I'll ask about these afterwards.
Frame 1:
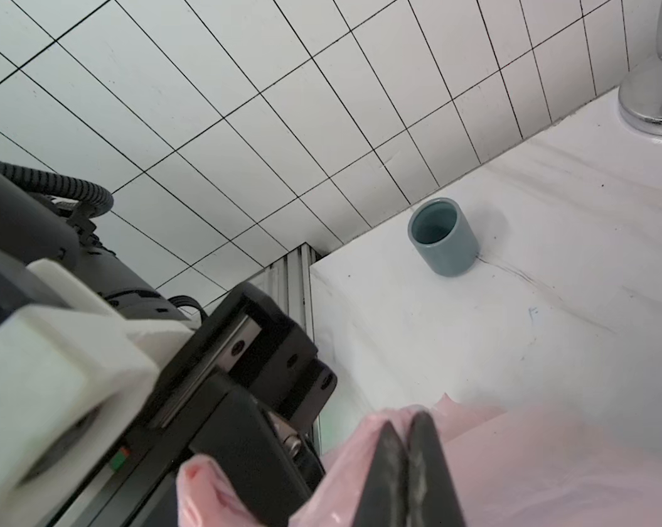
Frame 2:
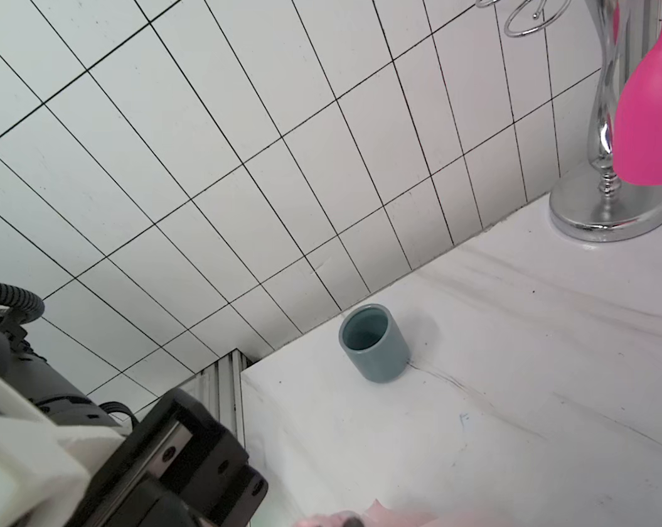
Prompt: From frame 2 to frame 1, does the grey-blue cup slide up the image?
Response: Yes

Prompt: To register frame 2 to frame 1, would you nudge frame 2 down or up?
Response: Up

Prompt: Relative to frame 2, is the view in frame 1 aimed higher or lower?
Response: Lower

